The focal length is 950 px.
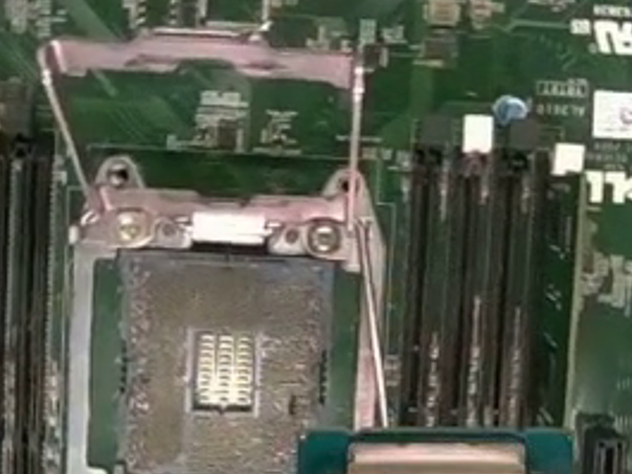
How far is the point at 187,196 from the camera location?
228 mm

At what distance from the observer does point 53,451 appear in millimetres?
246

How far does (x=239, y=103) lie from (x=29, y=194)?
5.6 centimetres

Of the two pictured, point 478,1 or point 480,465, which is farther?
point 478,1

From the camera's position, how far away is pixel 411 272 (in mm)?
235

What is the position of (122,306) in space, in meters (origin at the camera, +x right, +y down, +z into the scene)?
(-0.047, 0.017, 0.236)

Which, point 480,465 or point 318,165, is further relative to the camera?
point 318,165

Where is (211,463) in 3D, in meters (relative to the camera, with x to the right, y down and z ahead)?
(-0.026, 0.056, 0.239)

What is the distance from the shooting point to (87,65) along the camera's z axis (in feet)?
0.766

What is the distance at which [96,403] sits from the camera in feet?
0.793

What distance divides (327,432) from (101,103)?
0.117 metres

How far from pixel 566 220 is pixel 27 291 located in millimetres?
133

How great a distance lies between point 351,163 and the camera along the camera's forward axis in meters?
0.234

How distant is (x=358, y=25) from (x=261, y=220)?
54 mm

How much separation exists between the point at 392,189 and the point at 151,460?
9.0cm

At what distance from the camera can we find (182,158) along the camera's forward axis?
9.35 inches

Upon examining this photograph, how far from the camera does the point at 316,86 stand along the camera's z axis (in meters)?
0.234

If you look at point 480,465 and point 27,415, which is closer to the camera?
point 480,465

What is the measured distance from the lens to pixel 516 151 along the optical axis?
217 millimetres

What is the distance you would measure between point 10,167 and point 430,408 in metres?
0.120

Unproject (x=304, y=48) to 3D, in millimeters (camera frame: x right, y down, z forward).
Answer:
(-3, -47, 235)
